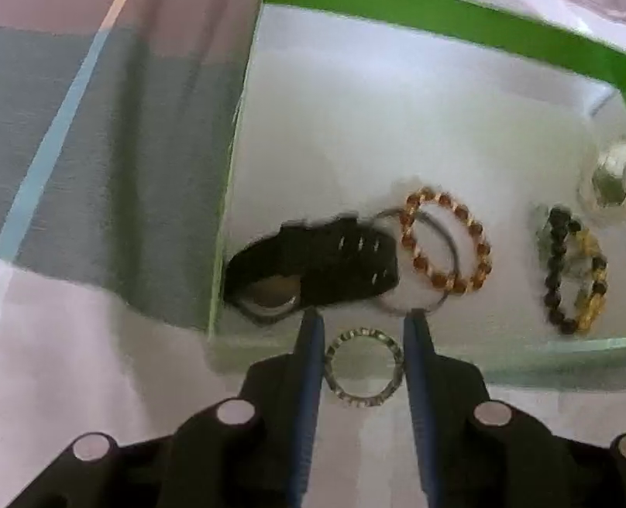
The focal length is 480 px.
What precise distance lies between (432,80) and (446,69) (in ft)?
0.039

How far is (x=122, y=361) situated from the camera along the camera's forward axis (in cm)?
19.2

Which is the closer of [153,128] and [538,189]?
[153,128]

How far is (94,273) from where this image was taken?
203 mm

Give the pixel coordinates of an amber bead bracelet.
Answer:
[444,241]

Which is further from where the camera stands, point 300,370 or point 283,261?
point 283,261

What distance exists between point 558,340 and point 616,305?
5.6 centimetres

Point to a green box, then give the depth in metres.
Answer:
(463, 17), 0.244 metres

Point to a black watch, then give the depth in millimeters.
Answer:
(316,257), 171 millimeters

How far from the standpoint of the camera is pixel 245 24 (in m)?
0.282

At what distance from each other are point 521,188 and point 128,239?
225mm

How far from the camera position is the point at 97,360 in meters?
0.190

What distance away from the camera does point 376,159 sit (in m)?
0.259

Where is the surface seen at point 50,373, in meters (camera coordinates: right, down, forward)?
(-0.117, 0.055, 0.185)

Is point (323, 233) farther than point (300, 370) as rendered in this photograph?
Yes

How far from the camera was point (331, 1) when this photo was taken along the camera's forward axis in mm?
240

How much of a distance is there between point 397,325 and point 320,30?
174 mm

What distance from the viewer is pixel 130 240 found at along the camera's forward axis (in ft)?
0.708

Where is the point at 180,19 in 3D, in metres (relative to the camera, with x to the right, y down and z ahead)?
(-0.090, -0.148, 0.274)

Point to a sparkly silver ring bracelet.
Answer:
[364,400]

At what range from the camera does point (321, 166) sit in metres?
0.251
